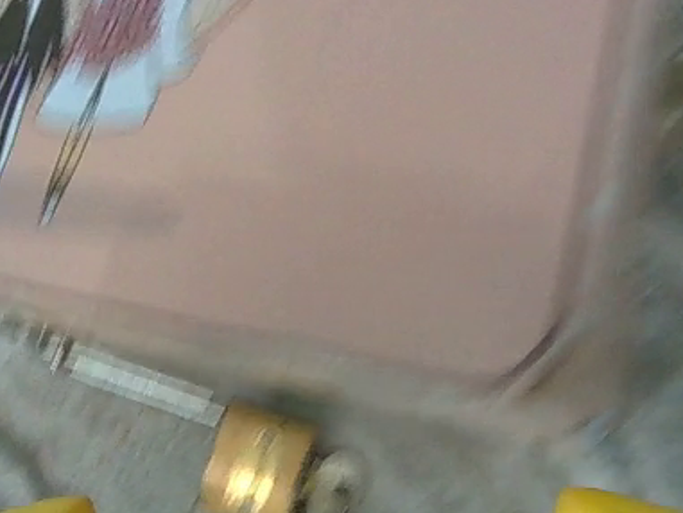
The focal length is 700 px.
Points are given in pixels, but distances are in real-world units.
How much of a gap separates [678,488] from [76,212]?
0.143 meters

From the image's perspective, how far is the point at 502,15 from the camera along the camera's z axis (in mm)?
114

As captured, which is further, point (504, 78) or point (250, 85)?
point (250, 85)

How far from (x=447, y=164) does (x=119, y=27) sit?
87 millimetres

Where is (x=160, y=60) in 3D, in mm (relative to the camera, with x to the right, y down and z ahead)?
(-38, -41, 144)

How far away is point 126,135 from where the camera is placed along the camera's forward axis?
0.141 metres

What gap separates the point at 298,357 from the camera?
4.31 inches

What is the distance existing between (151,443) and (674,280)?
15.6cm

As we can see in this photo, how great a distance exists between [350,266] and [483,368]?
2.6 centimetres

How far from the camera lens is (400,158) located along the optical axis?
0.370ft

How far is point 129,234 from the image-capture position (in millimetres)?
132

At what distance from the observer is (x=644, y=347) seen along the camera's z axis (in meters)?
0.169

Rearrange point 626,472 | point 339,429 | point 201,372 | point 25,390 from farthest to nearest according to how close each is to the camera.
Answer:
point 25,390
point 201,372
point 339,429
point 626,472

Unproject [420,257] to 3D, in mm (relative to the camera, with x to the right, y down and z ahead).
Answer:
(12, 0, 106)

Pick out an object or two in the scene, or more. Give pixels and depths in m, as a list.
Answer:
- thin silvery bar (128,375): 0.229 m

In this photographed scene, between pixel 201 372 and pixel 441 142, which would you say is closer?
pixel 441 142

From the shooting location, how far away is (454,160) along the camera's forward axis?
0.358 ft

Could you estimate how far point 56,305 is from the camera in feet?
0.447
